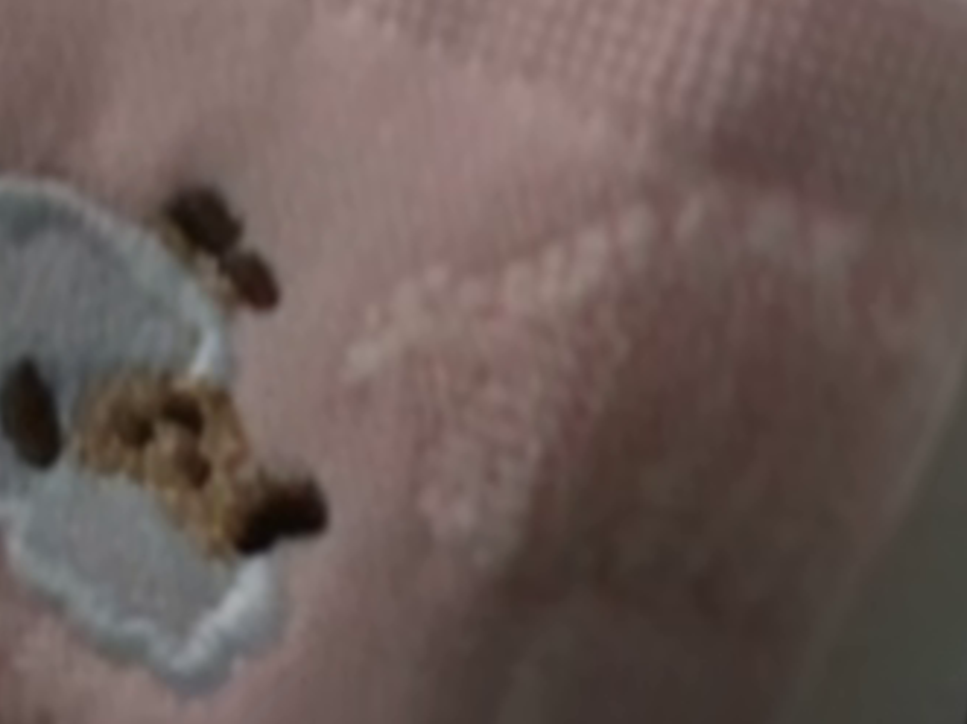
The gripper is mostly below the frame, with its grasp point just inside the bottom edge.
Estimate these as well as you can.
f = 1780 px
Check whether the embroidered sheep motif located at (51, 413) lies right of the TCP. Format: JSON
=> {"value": false}
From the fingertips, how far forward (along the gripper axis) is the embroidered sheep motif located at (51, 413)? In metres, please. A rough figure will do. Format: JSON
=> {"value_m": 0.01}
